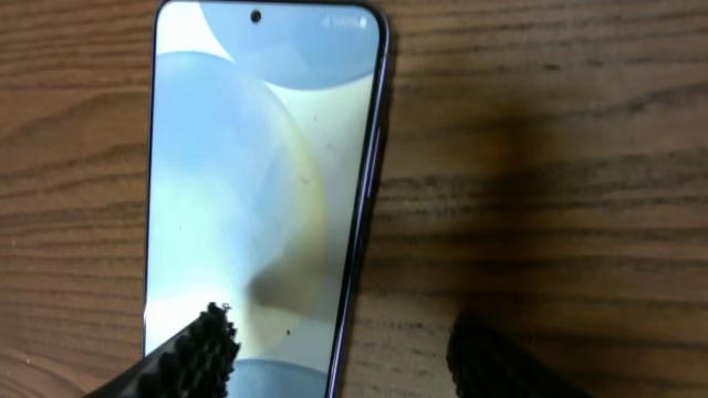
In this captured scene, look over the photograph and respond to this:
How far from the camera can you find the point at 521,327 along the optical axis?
0.093 m

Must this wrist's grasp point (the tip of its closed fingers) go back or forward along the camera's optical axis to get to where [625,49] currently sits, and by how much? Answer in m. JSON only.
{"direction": "back", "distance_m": 0.017}

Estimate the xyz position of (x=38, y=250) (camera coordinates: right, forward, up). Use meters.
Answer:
(-0.137, 0.156, -0.023)

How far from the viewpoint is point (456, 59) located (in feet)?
0.292

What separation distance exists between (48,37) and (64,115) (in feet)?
0.097

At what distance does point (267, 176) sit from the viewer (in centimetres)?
10.3

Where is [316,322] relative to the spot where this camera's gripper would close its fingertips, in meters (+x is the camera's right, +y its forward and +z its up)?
(-0.010, 0.009, -0.001)

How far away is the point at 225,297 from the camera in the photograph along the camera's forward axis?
0.115 m

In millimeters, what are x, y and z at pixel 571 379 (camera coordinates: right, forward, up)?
(56, 90, -46)

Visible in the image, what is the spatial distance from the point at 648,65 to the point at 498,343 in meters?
0.068

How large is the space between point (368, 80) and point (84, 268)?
0.464 ft

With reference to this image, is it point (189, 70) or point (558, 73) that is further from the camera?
point (189, 70)

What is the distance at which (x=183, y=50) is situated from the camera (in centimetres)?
10.6

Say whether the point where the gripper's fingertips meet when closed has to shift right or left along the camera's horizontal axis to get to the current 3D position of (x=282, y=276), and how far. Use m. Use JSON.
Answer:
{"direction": "left", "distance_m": 0.020}

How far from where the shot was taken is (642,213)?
0.264 ft

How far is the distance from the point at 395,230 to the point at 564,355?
0.053 meters

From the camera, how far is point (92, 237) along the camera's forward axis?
0.143m

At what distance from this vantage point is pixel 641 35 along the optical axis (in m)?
0.076

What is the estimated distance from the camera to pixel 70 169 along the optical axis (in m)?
0.142

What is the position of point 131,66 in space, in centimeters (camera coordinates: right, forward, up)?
(-7.7, 12.4, 4.6)

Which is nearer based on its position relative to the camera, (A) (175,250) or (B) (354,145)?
(B) (354,145)

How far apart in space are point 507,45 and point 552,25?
0.033 ft

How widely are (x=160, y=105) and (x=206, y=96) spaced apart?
18 mm

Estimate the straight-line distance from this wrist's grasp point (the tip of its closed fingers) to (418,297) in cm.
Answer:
2.1

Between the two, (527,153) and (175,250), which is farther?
(175,250)
